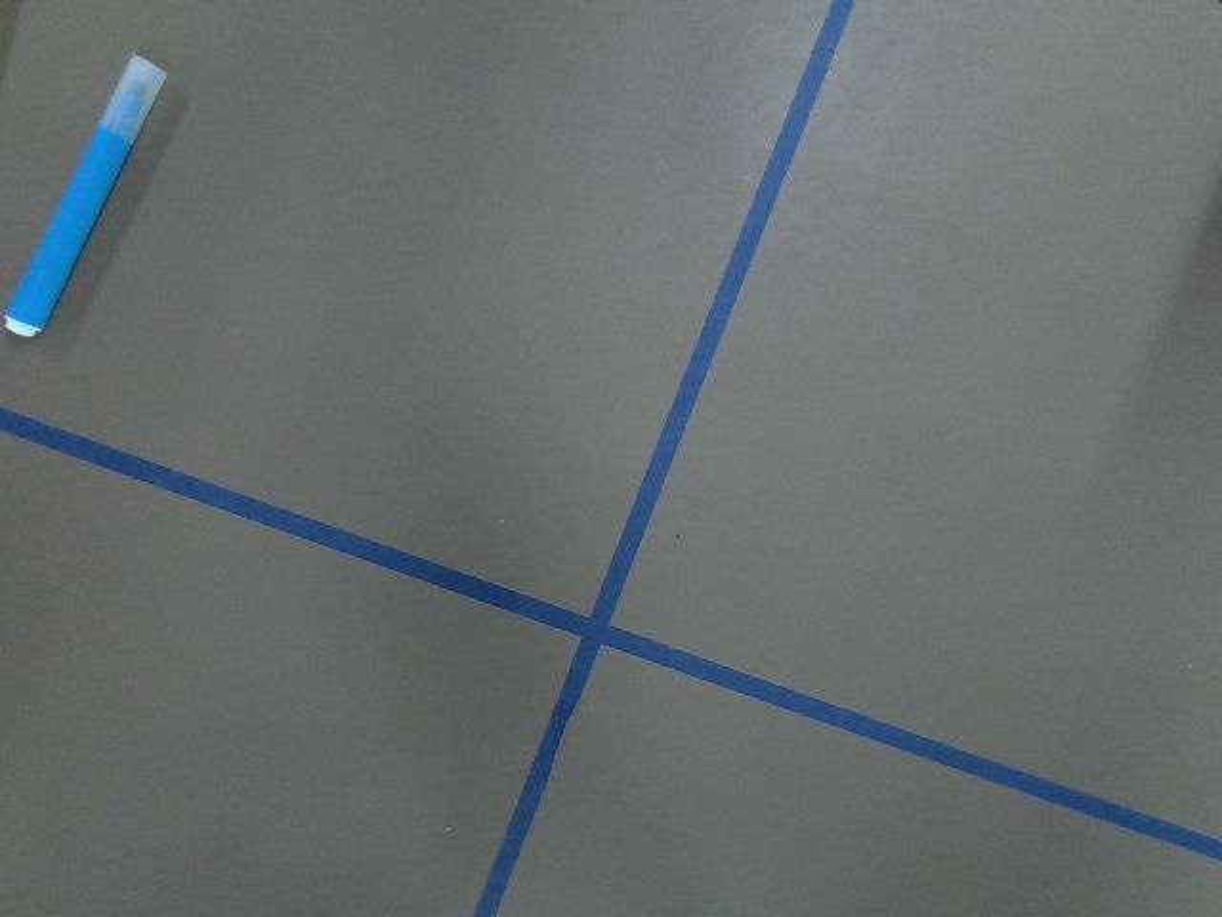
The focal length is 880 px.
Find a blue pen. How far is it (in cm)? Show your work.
Position in the image: (31, 306)
Edge pixels: (18, 333), (151, 64)
Span in pixels = √((151 − 18)² + (333 − 64)²) = 300 px
True span ≈ 13.3 cm
Distance from the camera = focal length × true span / span in pixels = 880 × 13.3 / 300 = 39.0 cm
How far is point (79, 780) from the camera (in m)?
0.410
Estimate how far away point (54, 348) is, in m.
0.400
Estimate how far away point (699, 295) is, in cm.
42.5
